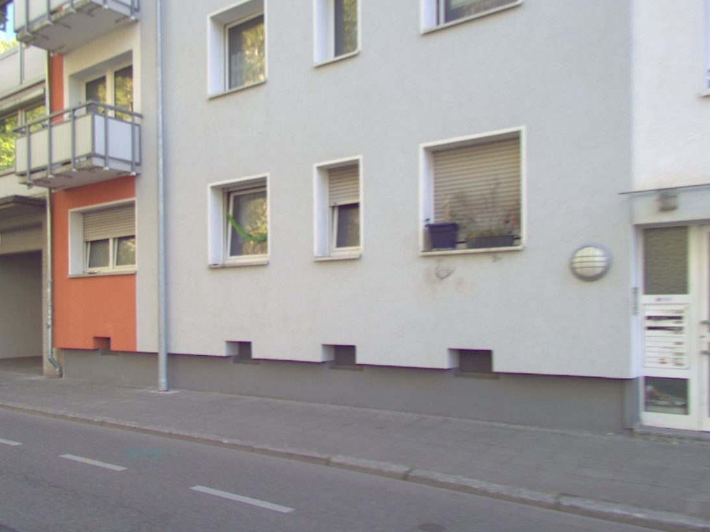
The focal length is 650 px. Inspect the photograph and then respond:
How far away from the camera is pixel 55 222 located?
12.8m

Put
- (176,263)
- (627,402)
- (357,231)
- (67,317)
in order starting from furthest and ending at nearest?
(67,317) → (176,263) → (357,231) → (627,402)

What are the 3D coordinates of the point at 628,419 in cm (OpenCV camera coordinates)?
(285, 160, 744)

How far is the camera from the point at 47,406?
966cm

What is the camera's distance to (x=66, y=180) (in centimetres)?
1174

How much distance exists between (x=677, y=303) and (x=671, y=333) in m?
0.31

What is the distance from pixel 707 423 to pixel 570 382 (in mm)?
1299

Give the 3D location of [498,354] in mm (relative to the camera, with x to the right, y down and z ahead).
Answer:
(1637, 1024, 7981)

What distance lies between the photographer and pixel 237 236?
11.0 meters

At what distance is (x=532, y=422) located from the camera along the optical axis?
25.9 ft

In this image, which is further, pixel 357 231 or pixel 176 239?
pixel 176 239

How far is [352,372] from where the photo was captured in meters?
9.18

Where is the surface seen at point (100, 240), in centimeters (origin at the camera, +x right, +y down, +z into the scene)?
(-513, -53, 1255)

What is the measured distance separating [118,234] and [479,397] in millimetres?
7579

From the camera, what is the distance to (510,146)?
27.8ft

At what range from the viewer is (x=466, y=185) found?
864cm

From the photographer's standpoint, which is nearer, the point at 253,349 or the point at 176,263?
the point at 253,349

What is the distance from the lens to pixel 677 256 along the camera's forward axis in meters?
7.59

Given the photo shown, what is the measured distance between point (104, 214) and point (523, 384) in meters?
8.56

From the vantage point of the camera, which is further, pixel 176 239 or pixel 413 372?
pixel 176 239

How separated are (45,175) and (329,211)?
563 centimetres

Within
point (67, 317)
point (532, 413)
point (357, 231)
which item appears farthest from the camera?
point (67, 317)

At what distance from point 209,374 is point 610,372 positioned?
6048 millimetres
